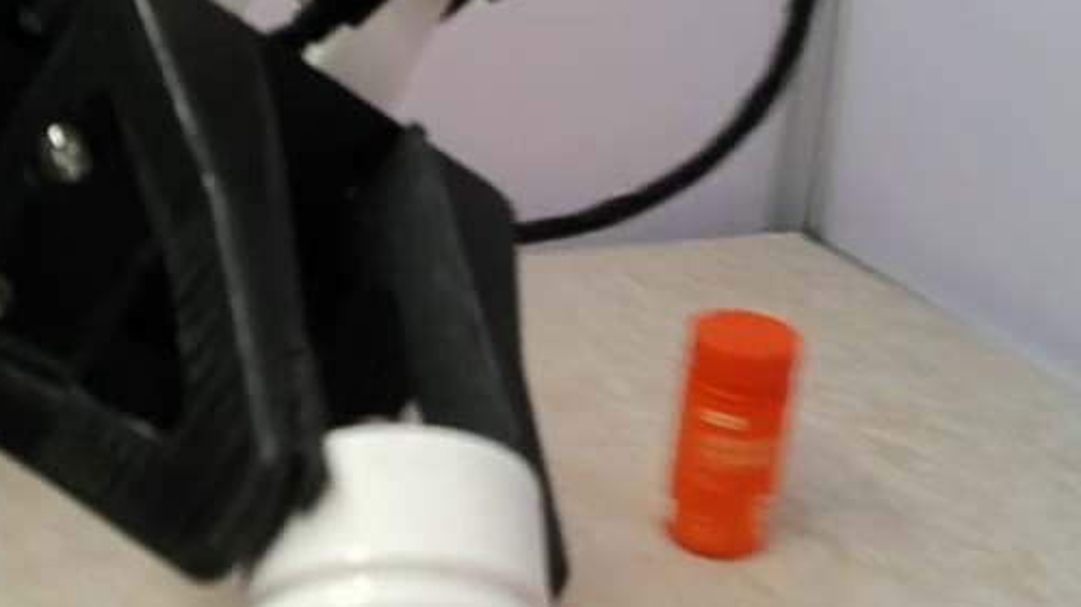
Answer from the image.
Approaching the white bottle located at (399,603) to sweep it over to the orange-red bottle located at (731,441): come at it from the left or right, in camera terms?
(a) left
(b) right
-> (a) left
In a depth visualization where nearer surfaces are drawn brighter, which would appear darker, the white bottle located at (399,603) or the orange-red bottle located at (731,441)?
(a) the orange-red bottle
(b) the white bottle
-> (a) the orange-red bottle
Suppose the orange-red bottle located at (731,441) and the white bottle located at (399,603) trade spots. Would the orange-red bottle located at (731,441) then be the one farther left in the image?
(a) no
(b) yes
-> (b) yes
